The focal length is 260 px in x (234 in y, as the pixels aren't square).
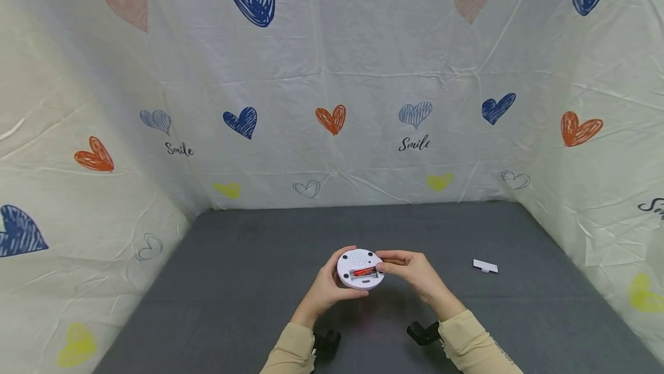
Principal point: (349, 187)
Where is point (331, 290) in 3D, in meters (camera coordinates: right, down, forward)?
(-0.031, 0.199, 0.445)

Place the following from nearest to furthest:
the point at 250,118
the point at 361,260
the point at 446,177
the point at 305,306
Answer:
1. the point at 305,306
2. the point at 361,260
3. the point at 250,118
4. the point at 446,177

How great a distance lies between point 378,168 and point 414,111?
19.0 cm

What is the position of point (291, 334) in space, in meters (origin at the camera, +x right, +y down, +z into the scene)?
(-0.092, 0.261, 0.407)

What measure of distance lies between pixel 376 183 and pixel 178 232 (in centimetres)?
58.5

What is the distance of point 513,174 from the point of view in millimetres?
745

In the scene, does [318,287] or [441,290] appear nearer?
[441,290]

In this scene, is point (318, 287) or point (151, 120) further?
point (151, 120)

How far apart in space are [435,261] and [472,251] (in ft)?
0.338

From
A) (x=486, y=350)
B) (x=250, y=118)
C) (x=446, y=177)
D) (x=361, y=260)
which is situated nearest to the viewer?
(x=486, y=350)

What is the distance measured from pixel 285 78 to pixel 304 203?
40.2 cm

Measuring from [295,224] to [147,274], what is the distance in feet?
1.203

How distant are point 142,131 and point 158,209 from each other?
0.717ft

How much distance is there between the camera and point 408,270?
450 mm

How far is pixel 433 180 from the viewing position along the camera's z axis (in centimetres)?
76.0

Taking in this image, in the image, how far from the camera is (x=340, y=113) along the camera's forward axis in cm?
60.5

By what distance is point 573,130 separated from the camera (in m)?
0.533

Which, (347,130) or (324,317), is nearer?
(324,317)

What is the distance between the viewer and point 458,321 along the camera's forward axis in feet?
1.255

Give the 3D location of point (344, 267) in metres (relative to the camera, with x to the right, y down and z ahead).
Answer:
(-0.010, 0.163, 0.468)

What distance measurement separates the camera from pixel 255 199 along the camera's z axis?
0.779 m

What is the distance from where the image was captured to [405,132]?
64.5cm

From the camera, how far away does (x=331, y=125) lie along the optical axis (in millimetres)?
613
